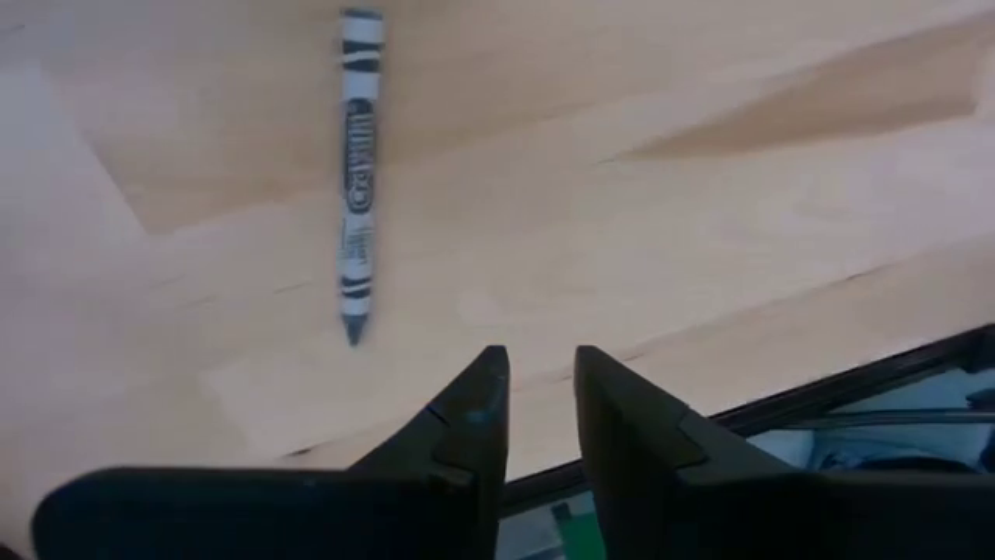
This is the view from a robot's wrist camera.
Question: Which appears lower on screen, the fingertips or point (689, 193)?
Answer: The fingertips.

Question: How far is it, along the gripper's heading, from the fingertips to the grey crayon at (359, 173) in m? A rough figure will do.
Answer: 0.03 m.

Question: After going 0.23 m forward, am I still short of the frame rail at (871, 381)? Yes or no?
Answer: No.

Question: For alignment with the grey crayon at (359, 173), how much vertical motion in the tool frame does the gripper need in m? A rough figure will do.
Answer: 0.04 m up.

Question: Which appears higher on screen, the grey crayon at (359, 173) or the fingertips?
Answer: The grey crayon at (359, 173).

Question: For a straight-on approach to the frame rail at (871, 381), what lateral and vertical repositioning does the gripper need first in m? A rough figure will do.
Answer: 0.15 m right, 0.06 m down.

